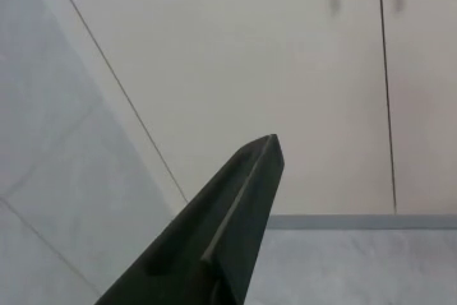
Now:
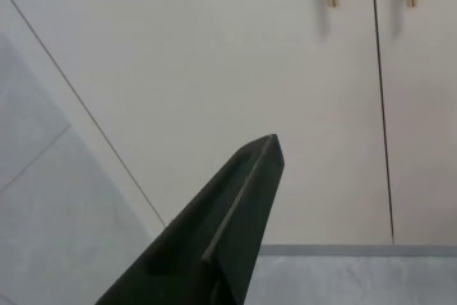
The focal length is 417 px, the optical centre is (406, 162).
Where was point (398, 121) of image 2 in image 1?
[400, 93]
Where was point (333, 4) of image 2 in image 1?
out of view
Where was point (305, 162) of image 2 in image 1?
[315, 133]
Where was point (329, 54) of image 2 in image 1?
[339, 29]
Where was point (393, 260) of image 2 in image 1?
[395, 233]
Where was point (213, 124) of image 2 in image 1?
[233, 96]
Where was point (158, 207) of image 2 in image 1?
[179, 179]
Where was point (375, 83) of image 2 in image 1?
[380, 57]
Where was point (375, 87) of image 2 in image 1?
[380, 60]
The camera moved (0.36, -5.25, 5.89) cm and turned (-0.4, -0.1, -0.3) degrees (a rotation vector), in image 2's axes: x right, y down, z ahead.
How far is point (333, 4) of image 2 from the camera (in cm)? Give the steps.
Match in image 1: out of view, so can't triangulate
Estimated depth: about 43.5 cm
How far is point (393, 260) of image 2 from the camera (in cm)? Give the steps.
Match in image 1: (395, 233)
Lens distortion: small
Corrected for the turn = (395, 233) rotated by (0.4, 0.1, 0.3) degrees = (395, 230)
Parallax in y = 230 - 260 = -30 px
Pixels from centre = 230 - 162 = 68 px
Depth = (focal length * move down - pixels from centre * move ahead) / parallax = (417 * (-5.25) - 68 * 5.89) / (-30) = (-2189.25 - 400.52) / (-30) = -2589.77 / (-30) = 86.3 cm
